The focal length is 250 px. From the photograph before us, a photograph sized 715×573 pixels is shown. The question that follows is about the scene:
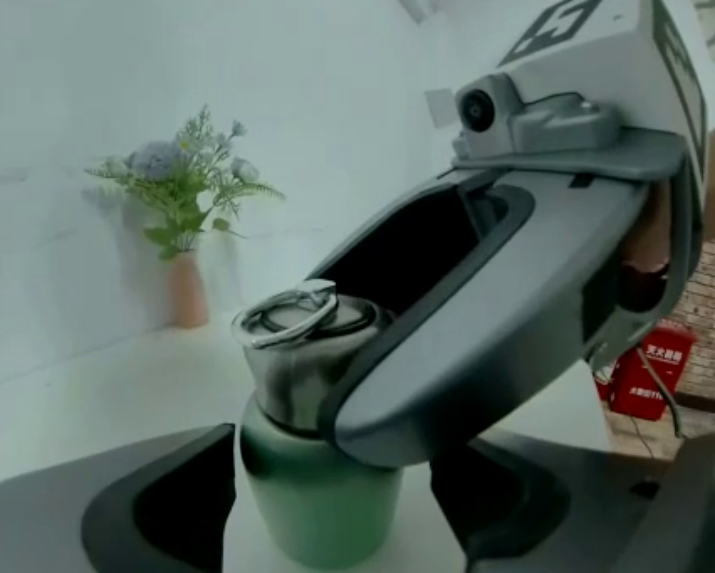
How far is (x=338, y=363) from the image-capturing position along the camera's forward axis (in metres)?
0.064

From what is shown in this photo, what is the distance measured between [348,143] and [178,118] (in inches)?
20.14

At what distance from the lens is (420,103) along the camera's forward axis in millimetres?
1192

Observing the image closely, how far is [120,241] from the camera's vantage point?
30.2 centimetres

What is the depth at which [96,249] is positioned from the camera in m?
0.271

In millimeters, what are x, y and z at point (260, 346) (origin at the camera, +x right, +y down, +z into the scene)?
(-26, 16, 63)

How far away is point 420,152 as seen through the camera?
1.225 metres

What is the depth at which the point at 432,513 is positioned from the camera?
0.413 ft

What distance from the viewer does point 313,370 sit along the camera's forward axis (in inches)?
2.46

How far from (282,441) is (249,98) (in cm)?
62.6

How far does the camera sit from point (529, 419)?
204 millimetres

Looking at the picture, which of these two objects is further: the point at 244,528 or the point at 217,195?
the point at 217,195

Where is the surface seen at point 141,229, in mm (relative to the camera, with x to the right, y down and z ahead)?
(-351, -101, 329)

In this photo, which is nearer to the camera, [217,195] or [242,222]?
[217,195]

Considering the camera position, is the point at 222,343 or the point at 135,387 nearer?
the point at 135,387

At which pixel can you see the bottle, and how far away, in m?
(318,504), 0.065 m

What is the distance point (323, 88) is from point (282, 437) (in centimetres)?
82.5

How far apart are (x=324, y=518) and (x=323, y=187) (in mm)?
714
